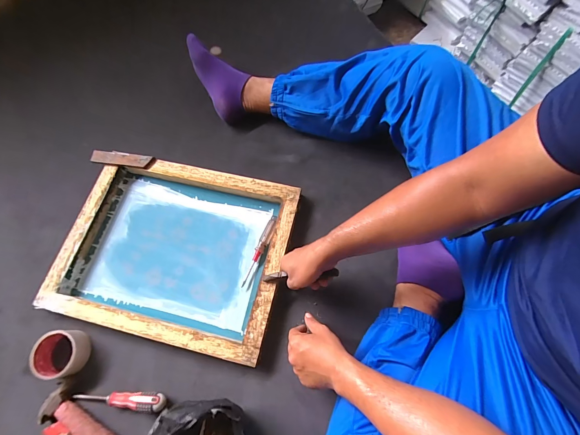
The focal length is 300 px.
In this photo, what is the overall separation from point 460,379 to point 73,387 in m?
0.683

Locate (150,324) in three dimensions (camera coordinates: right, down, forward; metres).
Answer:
(-0.276, 0.211, 0.592)

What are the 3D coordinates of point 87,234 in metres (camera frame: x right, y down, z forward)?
(-0.450, 0.038, 0.667)

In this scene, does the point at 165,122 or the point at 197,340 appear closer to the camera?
the point at 197,340

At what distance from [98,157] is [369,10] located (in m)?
0.852

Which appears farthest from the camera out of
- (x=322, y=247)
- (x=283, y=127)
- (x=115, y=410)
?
(x=283, y=127)

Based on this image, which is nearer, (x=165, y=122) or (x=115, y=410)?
(x=115, y=410)

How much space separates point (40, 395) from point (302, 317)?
532mm

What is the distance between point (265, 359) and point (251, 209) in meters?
0.319

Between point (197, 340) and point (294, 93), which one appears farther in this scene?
point (294, 93)

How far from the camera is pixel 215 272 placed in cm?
65.5

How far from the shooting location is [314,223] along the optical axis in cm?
67.3

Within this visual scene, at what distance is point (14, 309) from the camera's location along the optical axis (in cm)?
63.2

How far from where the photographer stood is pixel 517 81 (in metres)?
0.654

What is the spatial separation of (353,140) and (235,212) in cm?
33.1

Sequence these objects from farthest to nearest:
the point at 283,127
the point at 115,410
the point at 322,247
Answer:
the point at 283,127 → the point at 115,410 → the point at 322,247

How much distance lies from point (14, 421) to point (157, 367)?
0.274 m

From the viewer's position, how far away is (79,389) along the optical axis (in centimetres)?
57.3

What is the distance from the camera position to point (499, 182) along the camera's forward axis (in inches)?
12.91

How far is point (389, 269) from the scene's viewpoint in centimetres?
62.2

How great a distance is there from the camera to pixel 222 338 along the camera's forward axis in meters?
0.579

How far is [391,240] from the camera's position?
44.1 cm

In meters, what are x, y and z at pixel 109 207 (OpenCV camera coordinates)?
(-0.425, -0.023, 0.703)
